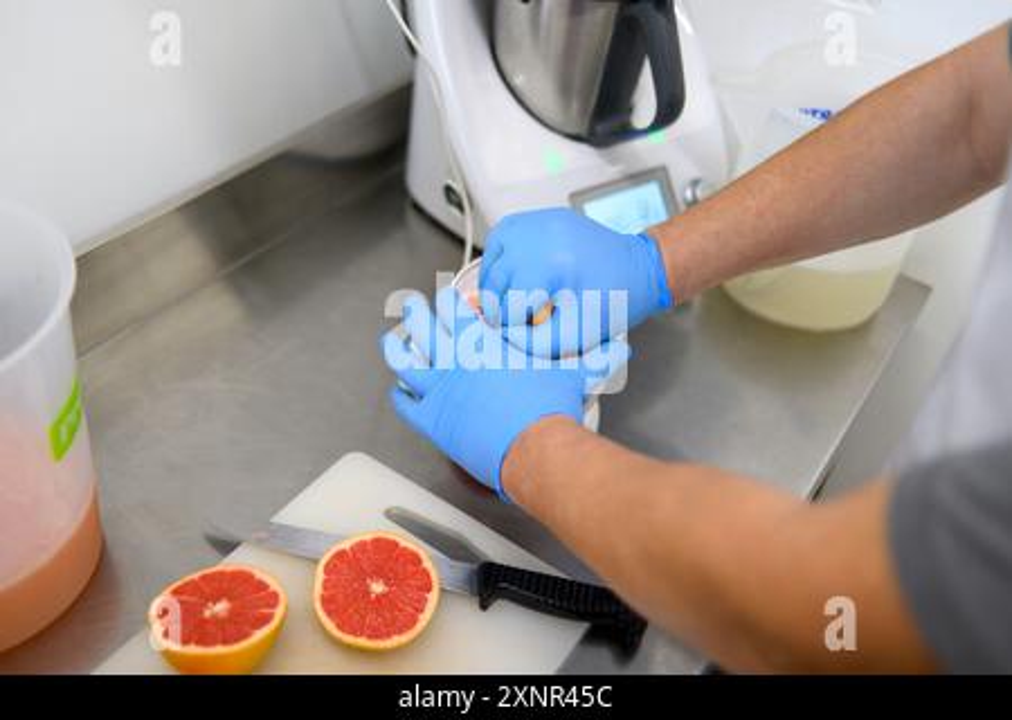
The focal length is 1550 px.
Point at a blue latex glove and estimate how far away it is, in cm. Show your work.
Location: (482, 383)
Opposite edges: (387, 363), (583, 401)
Apparent span = sqrt((583 - 387)^2 + (401 - 363)^2) = 200 px
Physical span: about 13.7 cm
Depth = focal length * physical span / apparent span = 1550 * 13.7 / 200 = 106.2 cm
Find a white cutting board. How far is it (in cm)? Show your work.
Location: (450, 619)
Opposite edges: (167, 579), (585, 628)
Apparent span = sqrt((585 - 167)^2 + (628 - 579)^2) = 421 px
Physical span: about 29.3 cm
Depth = focal length * physical span / apparent span = 1550 * 29.3 / 421 = 107.9 cm
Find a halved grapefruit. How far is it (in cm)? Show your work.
Location: (219, 619)
Opposite edges: (151, 640), (286, 599)
Apparent span = sqrt((286 - 151)^2 + (640 - 599)^2) = 141 px
Physical span: about 9.2 cm
Depth = focal length * physical span / apparent span = 1550 * 9.2 / 141 = 101.1 cm
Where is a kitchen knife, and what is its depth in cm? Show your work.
Location: (475, 581)
Opposite edges: (210, 527), (642, 622)
Apparent span = sqrt((642 - 210)^2 + (622 - 527)^2) = 442 px
Physical span: about 30.5 cm
Depth = focal length * physical span / apparent span = 1550 * 30.5 / 442 = 107.0 cm
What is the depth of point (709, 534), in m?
0.850
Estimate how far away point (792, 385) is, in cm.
130.4
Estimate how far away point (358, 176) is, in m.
1.424
